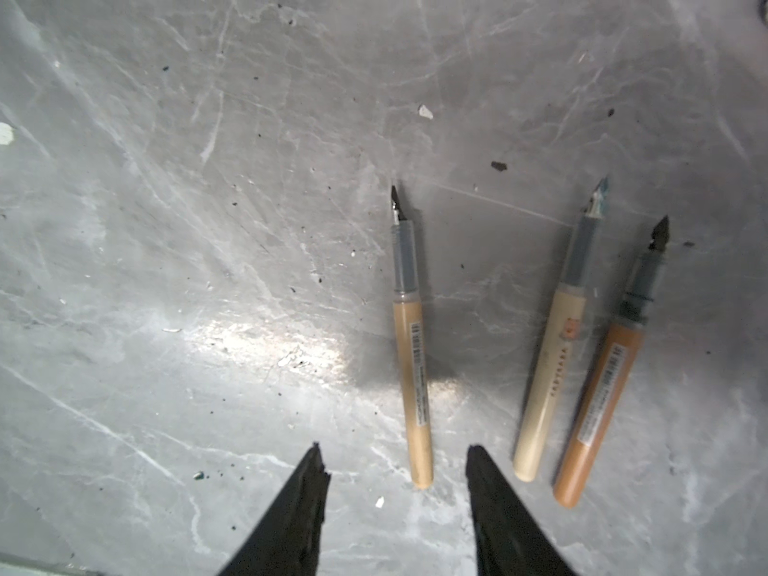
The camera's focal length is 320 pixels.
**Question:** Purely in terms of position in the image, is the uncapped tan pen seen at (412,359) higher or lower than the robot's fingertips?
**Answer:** In the image, the uncapped tan pen seen at (412,359) appears higher than the robot's fingertips.

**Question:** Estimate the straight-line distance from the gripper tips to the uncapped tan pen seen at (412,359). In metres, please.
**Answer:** It measures 0.044 m.

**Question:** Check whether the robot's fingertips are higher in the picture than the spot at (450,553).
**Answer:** Yes.

